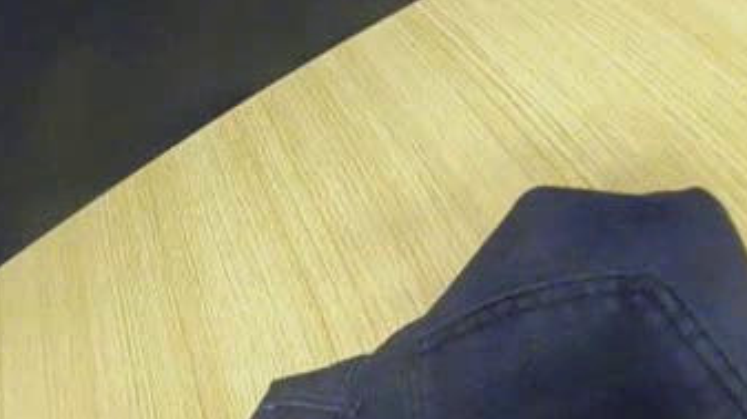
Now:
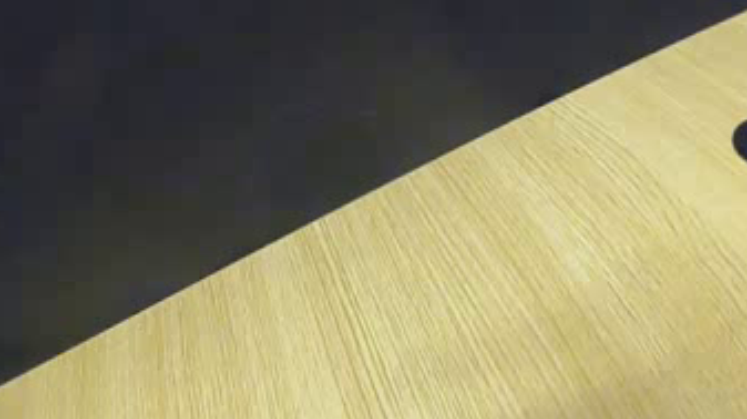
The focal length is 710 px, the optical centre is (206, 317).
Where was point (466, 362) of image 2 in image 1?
[651, 138]
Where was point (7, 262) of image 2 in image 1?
[51, 81]
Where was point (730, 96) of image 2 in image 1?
out of view
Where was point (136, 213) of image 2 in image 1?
[212, 7]
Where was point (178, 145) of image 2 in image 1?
out of view
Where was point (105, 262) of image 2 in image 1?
[171, 73]
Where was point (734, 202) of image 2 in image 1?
out of view
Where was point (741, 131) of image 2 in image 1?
out of view
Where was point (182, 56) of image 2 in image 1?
out of view
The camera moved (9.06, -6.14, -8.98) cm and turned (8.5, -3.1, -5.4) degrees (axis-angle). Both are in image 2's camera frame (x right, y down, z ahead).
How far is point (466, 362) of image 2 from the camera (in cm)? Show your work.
Match in image 1: (651, 138)
Lens distortion: too large to triangulate
Estimated depth ≈ 36.8 cm
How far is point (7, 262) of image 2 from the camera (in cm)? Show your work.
Match in image 1: (51, 81)
Lens distortion: too large to triangulate
Estimated depth ≈ 51.9 cm
